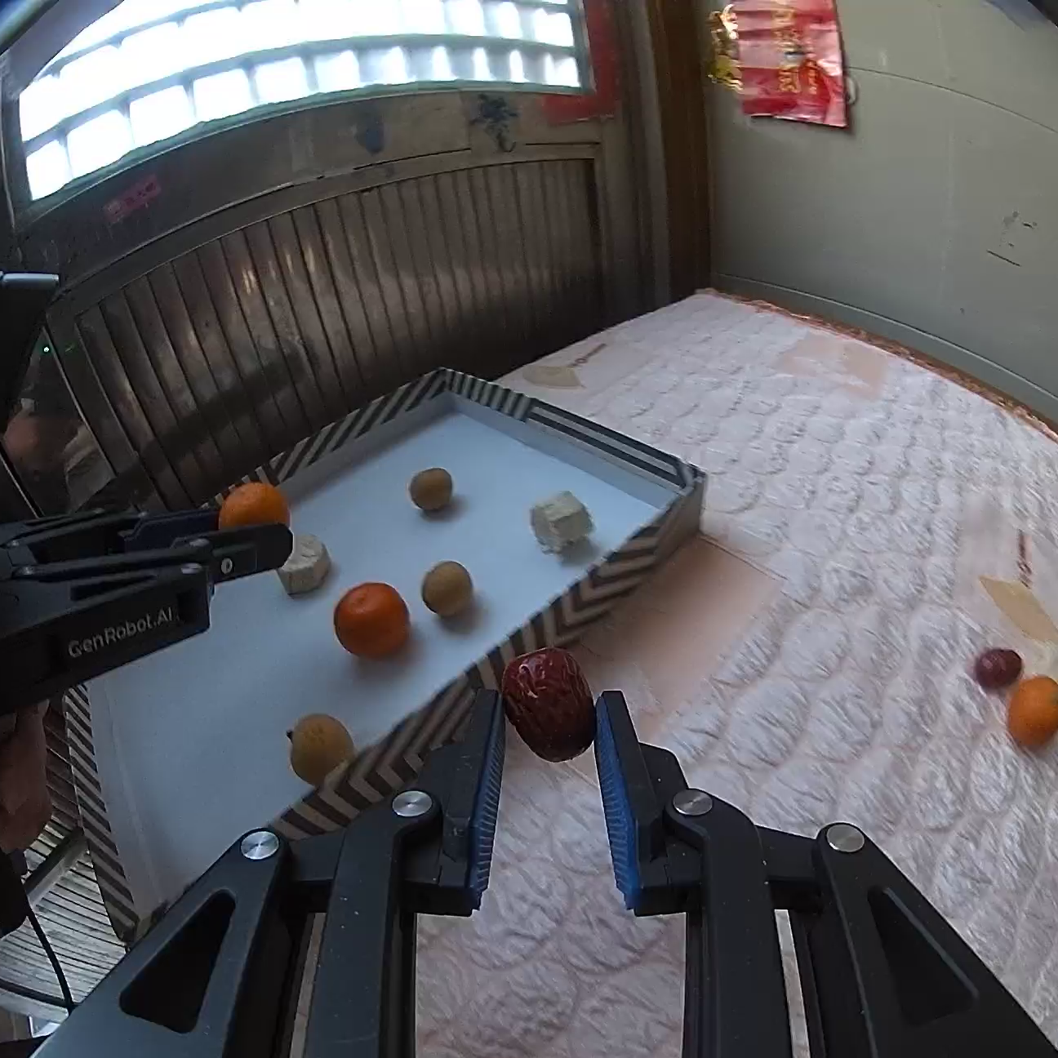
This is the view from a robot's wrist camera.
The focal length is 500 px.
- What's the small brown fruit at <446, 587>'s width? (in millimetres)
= 23
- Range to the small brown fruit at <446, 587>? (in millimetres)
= 217
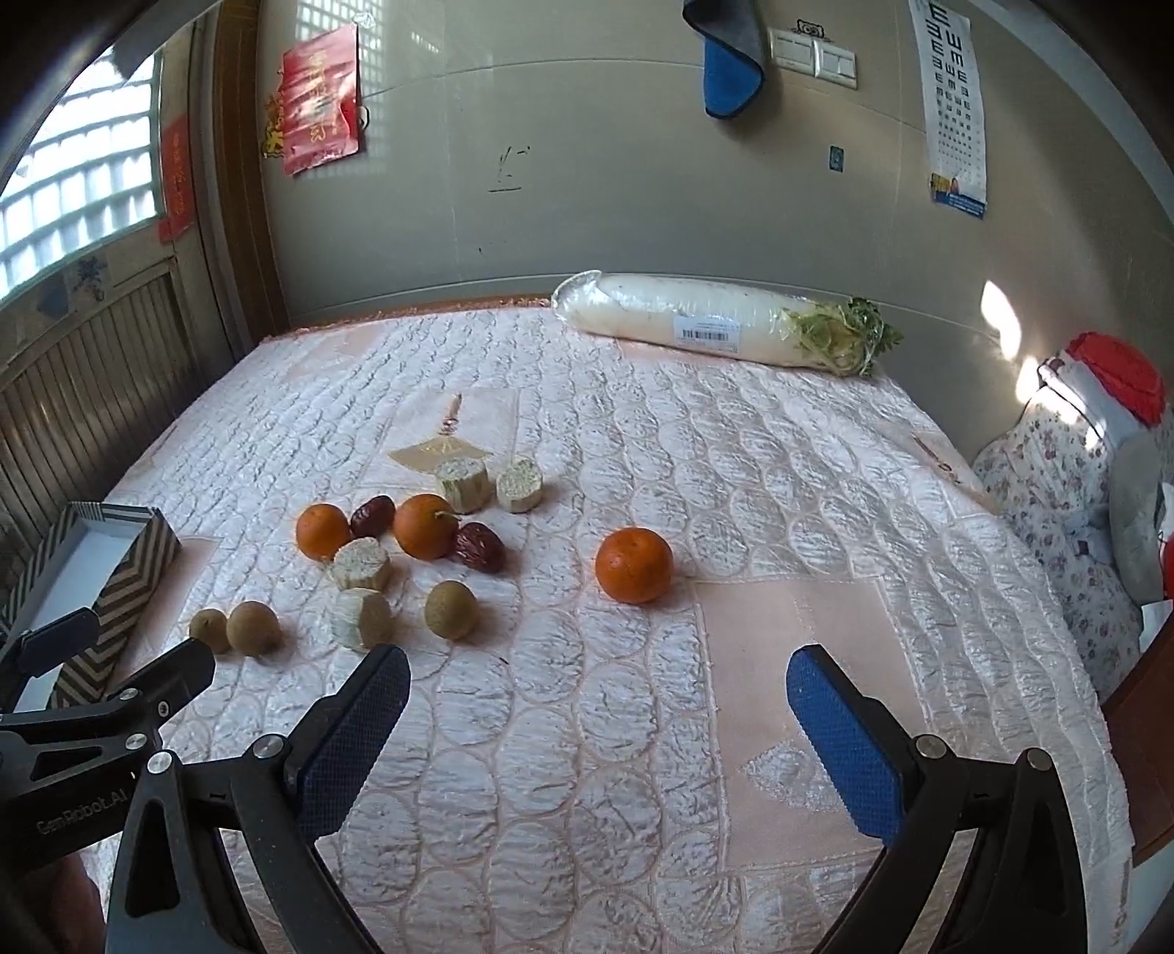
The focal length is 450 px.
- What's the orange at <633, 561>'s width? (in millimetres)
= 33
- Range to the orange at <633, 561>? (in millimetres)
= 187
